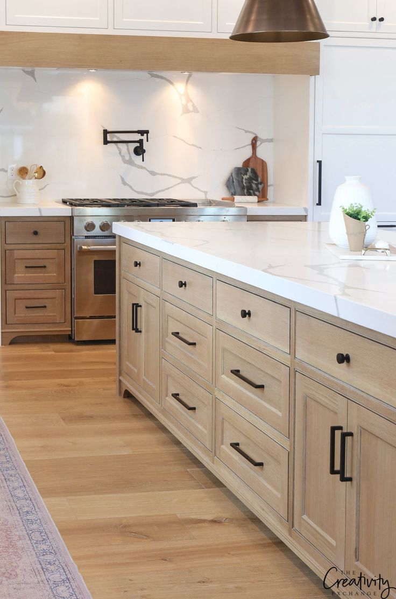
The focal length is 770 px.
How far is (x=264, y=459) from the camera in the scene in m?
2.22

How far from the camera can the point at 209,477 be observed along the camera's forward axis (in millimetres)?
2805

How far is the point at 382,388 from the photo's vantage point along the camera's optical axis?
1571mm

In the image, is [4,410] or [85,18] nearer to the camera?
[4,410]

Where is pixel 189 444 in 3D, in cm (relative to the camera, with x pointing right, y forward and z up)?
(-3, 289, -54)

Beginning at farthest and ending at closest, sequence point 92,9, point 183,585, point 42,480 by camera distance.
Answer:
point 92,9, point 42,480, point 183,585

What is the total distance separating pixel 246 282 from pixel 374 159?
334 centimetres

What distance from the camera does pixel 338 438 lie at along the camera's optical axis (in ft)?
5.79

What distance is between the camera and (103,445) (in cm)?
314

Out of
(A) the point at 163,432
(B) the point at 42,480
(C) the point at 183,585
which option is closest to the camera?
(C) the point at 183,585

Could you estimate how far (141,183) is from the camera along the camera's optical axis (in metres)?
5.66

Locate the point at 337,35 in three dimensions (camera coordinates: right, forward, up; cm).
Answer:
(92, 510, 174)

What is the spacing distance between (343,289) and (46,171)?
159 inches

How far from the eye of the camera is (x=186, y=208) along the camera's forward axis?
16.6 ft

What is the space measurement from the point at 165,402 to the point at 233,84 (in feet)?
10.6

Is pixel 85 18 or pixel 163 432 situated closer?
pixel 163 432

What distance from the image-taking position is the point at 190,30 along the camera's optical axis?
196 inches

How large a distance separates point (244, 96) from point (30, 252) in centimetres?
200

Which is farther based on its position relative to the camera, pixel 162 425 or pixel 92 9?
pixel 92 9

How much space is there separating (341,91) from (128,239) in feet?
7.43

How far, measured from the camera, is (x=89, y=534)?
2.32 metres

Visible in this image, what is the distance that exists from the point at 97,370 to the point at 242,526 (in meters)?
2.16

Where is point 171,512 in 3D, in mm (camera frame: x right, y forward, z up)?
(-84, 2490, -687)
